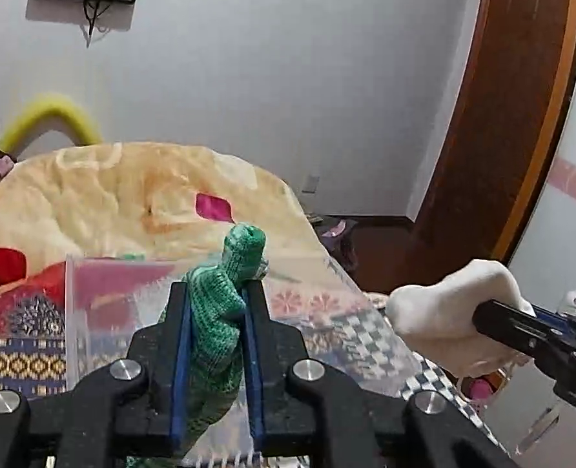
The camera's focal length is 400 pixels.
Q1. depth of the point at (416, 302)
Give it in m.
A1. roughly 0.17 m

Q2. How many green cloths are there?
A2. There is one green cloth.

Q3. What's the depth to the spot at (219, 326)? Give it in m.
A3. roughly 0.10 m

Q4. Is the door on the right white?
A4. No, the door on the right is dark brown.

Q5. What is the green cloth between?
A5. The black gripper fingers

